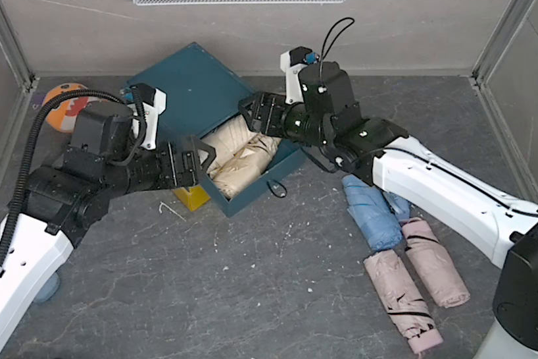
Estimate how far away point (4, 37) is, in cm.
114.2
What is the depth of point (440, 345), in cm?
80.9
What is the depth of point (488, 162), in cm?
106.7
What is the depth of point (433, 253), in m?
0.882
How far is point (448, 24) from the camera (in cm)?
115.4
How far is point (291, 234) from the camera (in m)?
0.957
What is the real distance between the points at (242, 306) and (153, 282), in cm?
17.0
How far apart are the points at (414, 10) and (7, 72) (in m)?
1.007
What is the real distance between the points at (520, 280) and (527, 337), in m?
0.077
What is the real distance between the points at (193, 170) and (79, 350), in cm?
42.9
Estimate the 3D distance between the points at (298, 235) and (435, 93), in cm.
53.6
